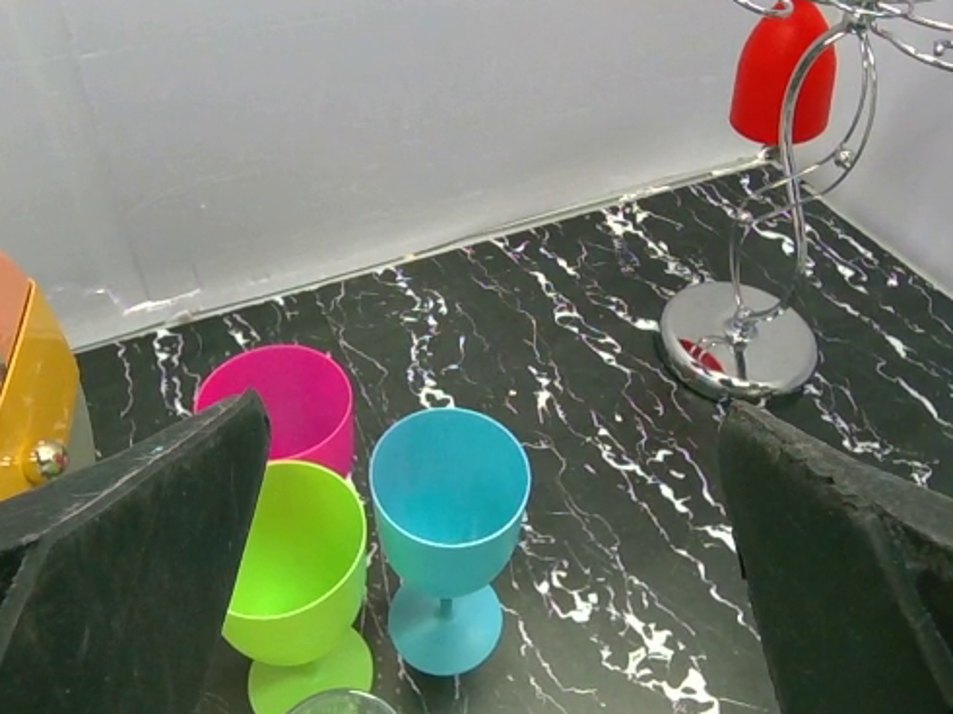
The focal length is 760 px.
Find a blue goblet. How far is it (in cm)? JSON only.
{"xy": [449, 470], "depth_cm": 43.4}
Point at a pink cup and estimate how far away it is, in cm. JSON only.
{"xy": [303, 387], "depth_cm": 45.2}
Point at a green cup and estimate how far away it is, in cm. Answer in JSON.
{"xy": [303, 571], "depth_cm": 40.1}
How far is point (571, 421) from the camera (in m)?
0.624
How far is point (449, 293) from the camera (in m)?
0.729
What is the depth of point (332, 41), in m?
0.623
